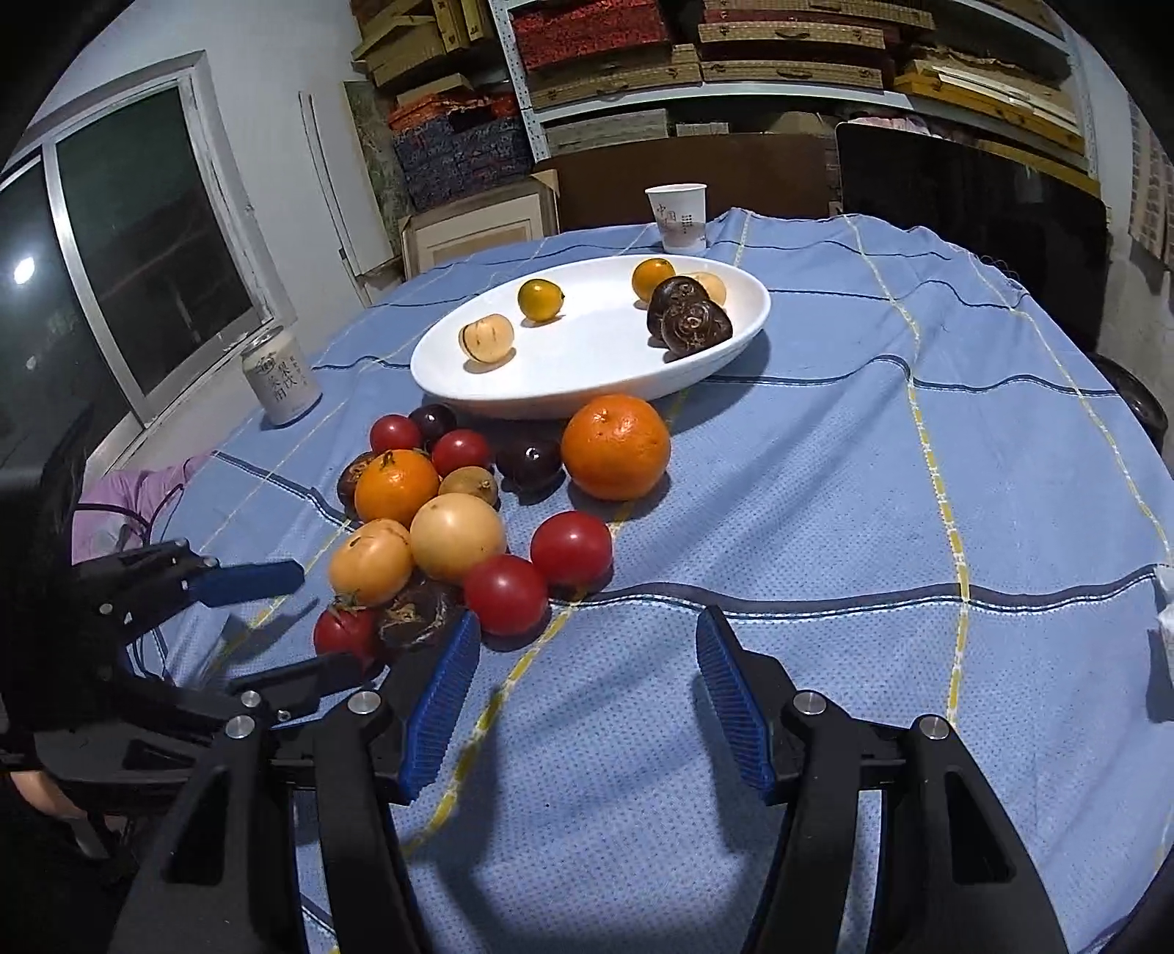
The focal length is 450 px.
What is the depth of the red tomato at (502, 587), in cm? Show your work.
Real span ≈ 3.0 cm
Endpoints: (484, 560), (530, 629)
Apparent span = √((530 − 484)² + (629 − 560)²) = 83 px
Distance = focal length × real span ÷ apparent span = 450 × 3.0 ÷ 83 = 16.3 cm
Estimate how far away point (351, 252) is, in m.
1.286
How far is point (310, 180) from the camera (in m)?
1.023
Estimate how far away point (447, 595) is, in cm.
16.4
